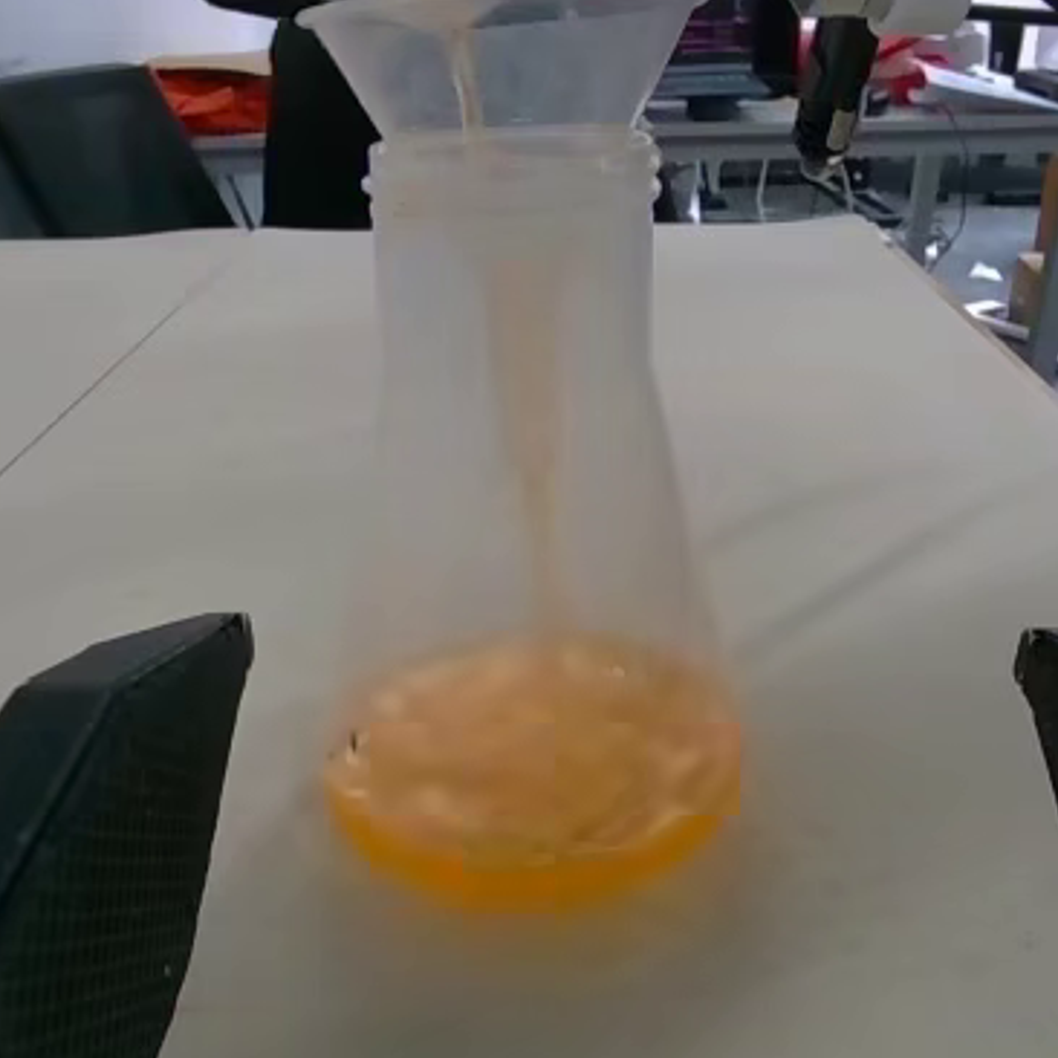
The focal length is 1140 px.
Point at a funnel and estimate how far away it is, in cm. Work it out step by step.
Pixel: (544, 50)
Endpoints: (341, 66), (671, 50)
Size in the image = √((671 − 341)² + (66 − 50)²) = 330 px
Real size ≈ 4.9 cm
Depth = focal length × real size / size in the image = 1140 × 4.9 / 330 = 16.9 cm
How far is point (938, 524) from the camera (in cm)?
36.0
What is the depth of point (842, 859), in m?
0.22
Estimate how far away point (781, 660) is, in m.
0.28
